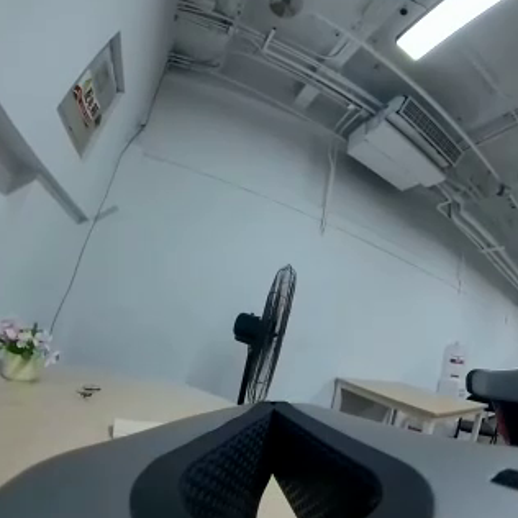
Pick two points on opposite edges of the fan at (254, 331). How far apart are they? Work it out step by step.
Actual size: about 28.3 cm
Opposite edges: (235, 327), (283, 339)
Size in the image = sqrt((283 - 235)^2 + (339 - 327)^2) = 49 px
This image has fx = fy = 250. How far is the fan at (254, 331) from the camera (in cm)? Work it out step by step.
Depth = focal length * actual size / size in the image = 250 * 28.3 / 49 = 144.4 cm
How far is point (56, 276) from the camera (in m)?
1.256
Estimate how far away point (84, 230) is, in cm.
150.6
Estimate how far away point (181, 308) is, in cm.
177.1
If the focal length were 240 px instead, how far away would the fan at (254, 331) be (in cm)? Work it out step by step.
Depth = focal length * actual size / size in the image = 240 * 28.3 / 49 = 138.6 cm
